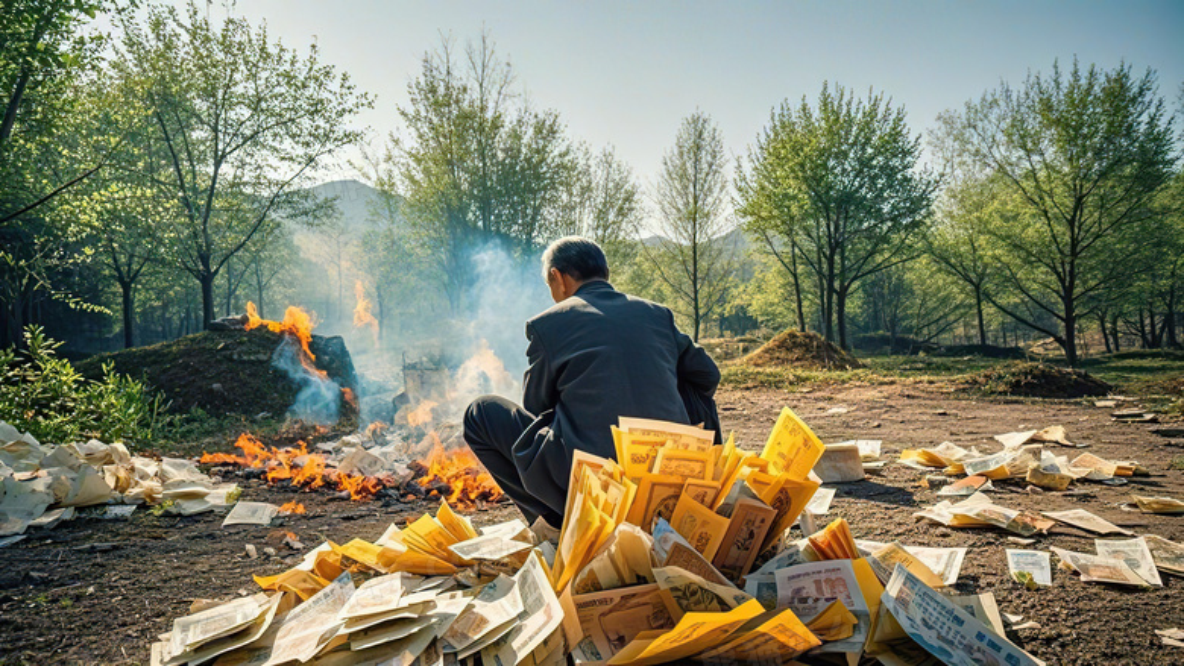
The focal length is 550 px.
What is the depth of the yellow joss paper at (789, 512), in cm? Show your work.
Opposite edges: (809, 476), (760, 551)
Physical size ≈ 33.3 cm
Size in pixels = √((809 − 760)² + (551 − 476)²) = 90 px
Depth = focal length × physical size / size in pixels = 550 × 33.3 / 90 = 203.5 cm
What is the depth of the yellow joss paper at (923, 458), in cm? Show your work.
Opposite edges: (900, 453), (947, 464)
Physical size ≈ 39.3 cm
Size in pixels = √((947 − 900)² + (464 − 453)²) = 48 px
Depth = focal length × physical size / size in pixels = 550 × 39.3 / 48 = 450.3 cm
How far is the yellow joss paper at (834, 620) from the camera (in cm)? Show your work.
Opposite edges: (818, 638), (850, 611)
Physical size ≈ 12.0 cm
Size in pixels = √((850 − 818)² + (638 − 611)²) = 42 px
Depth = focal length × physical size / size in pixels = 550 × 12.0 / 42 = 157.1 cm
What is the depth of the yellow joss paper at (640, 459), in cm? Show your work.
Opposite edges: (635, 433), (635, 480)
Physical size ≈ 16.8 cm
Size in pixels = 480 − 433 = 47 px
Depth = focal length × physical size / size in pixels = 550 × 16.8 / 47 = 196.6 cm
